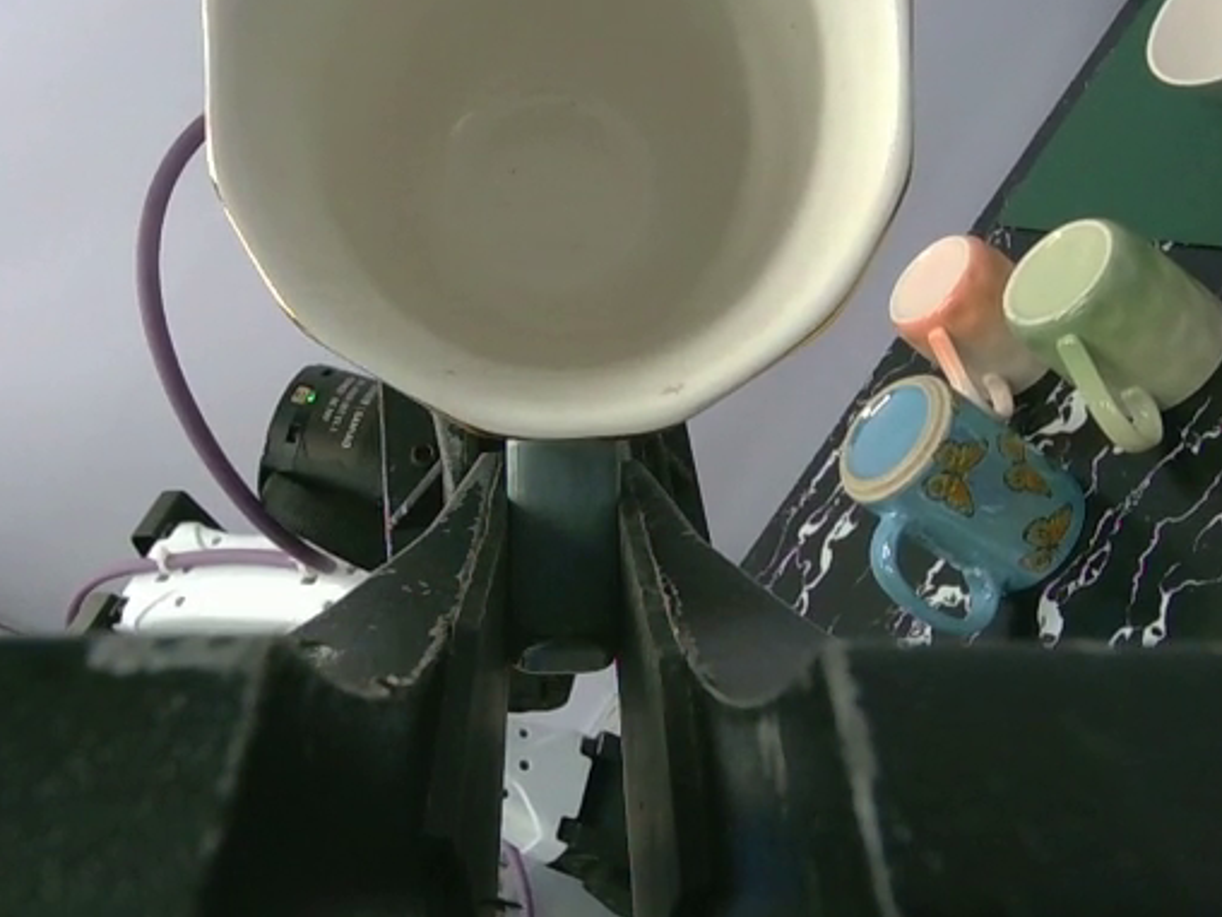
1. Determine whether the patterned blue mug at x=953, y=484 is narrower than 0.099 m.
No
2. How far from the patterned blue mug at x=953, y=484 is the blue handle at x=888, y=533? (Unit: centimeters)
Just about 4.4 cm.
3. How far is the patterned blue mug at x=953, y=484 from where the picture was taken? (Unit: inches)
20.0 in.
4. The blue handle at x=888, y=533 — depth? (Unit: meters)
Close to 0.521 m.
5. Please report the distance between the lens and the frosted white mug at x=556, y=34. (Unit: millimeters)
134 mm.
